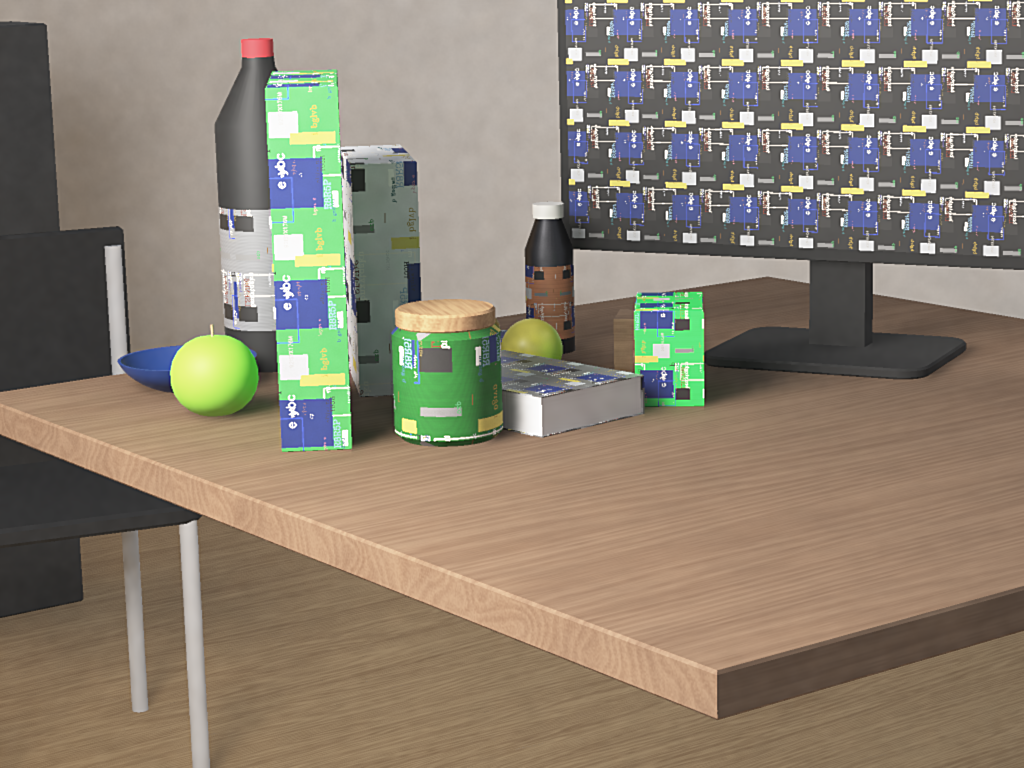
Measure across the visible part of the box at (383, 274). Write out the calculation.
True span ≈ 23.6 cm
Edge pixels: (378, 145), (388, 395)
Apparent span = √((388 - 378)² + (395 - 145)²) = 250 px
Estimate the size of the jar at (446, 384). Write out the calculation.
True span ≈ 12.4 cm
Edge pixels: (445, 299), (448, 446)
Apparent span = √((448 - 445)² + (446 - 299)²) = 147 px
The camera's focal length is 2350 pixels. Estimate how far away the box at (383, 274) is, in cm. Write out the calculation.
Distance = focal length · true span / apparent span = 2350 · 23.6 / 250 = 221.8 cm
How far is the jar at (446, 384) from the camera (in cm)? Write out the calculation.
Distance = focal length · true span / apparent span = 2350 · 12.4 / 147 = 198.2 cm
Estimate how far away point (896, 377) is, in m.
2.121
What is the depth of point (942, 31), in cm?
212.3
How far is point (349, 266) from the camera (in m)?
2.149
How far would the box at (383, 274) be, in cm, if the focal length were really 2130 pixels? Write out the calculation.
Distance = focal length · true span / apparent span = 2130 · 23.6 / 250 = 201.1 cm
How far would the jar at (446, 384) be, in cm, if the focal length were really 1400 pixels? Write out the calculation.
Distance = focal length · true span / apparent span = 1400 · 12.4 / 147 = 118.1 cm
